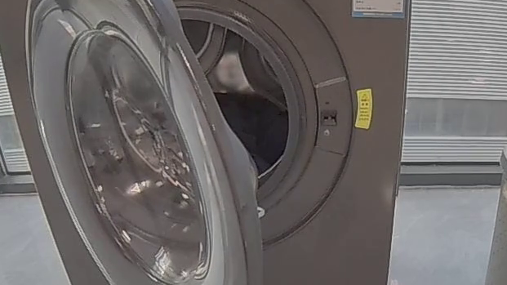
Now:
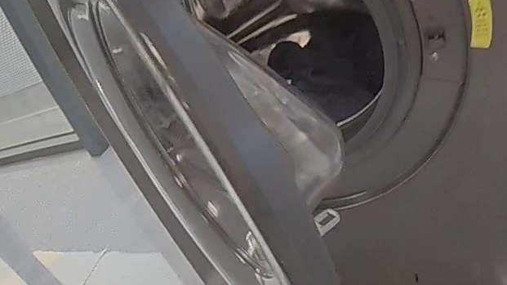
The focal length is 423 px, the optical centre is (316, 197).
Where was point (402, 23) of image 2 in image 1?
[305, 103]
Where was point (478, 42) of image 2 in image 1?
[360, 124]
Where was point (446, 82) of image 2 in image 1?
[333, 153]
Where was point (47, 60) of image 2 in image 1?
out of view
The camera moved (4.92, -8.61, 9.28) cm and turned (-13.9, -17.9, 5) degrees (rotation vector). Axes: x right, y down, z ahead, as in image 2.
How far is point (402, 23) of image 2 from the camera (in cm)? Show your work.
In image 1: (305, 103)
Lens distortion: too large to triangulate
Depth by eye ≈ 40.8 cm
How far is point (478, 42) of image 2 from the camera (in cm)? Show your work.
In image 1: (360, 124)
Lens distortion: too large to triangulate
Depth by eye ≈ 39.1 cm
